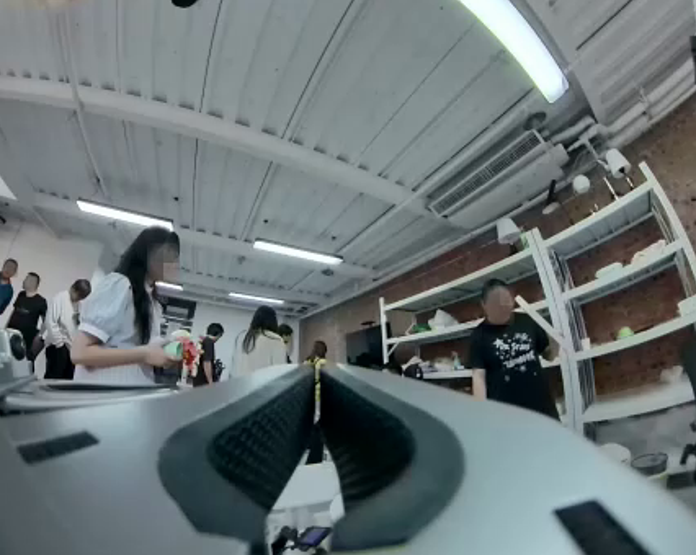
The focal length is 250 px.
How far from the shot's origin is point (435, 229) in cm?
358.3

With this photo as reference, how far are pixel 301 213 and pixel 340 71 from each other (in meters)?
1.890

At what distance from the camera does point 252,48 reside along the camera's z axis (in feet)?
3.867

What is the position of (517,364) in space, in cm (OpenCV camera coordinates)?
(100.1, 53.3, 132.8)

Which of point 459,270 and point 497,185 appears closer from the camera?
point 497,185

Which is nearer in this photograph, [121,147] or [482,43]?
[482,43]

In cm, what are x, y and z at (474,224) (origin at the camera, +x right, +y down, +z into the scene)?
(157.1, -61.6, 286.9)

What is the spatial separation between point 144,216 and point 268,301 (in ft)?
12.518

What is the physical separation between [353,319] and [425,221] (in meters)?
2.835

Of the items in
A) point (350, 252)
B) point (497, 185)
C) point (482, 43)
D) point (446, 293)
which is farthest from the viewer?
point (350, 252)

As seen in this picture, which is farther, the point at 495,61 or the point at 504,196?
the point at 504,196

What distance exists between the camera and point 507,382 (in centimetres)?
133.5

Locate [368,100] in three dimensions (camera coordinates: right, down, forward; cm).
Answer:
(20.0, -139.7, 166.5)

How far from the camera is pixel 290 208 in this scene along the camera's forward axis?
2977mm

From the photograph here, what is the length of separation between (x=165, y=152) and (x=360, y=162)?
207.8cm

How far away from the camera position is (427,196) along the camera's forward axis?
2.861 m

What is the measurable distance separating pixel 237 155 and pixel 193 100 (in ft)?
2.314

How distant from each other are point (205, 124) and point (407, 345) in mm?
3688

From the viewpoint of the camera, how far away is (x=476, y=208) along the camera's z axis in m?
2.561

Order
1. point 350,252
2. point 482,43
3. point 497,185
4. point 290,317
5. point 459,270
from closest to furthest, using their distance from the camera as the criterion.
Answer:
point 482,43 → point 497,185 → point 459,270 → point 350,252 → point 290,317

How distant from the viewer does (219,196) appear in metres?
2.681

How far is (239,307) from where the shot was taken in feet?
19.556

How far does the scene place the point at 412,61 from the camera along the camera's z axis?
1357mm
